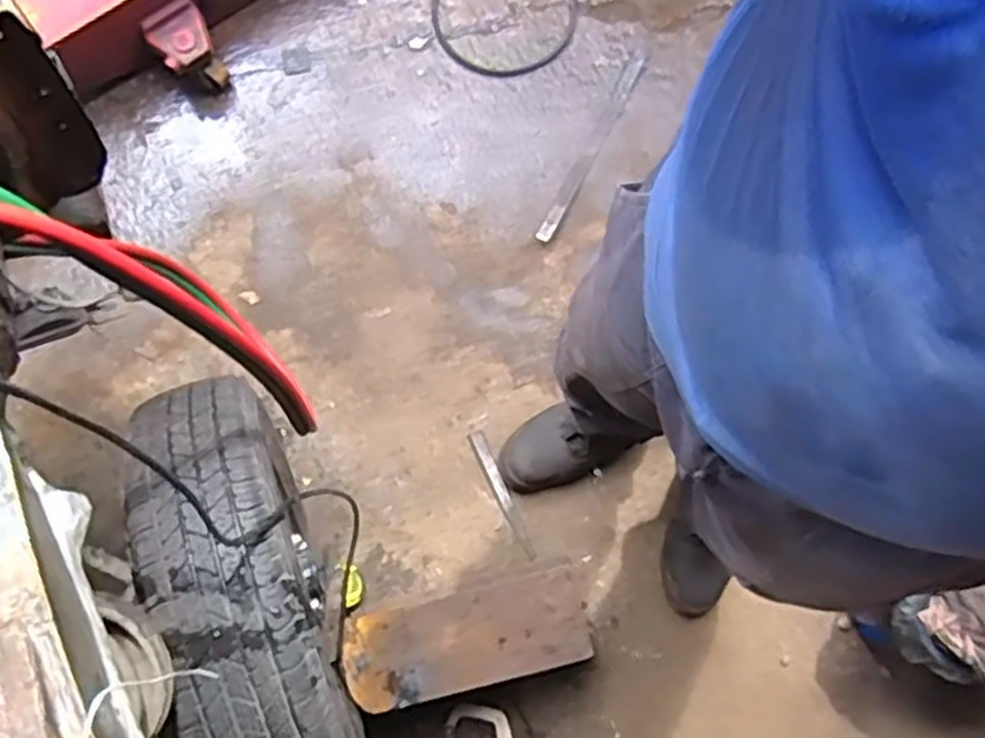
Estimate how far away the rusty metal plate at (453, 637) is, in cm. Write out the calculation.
Edge pixels: (343, 672), (587, 605)
Actual size ≈ 33.2 cm
Apparent size = √((587 - 343)² + (672 - 605)²) = 253 px
Focal length ≈ 840 px
Distance = focal length · actual size / apparent size = 840 · 33.2 / 253 = 110.2 cm
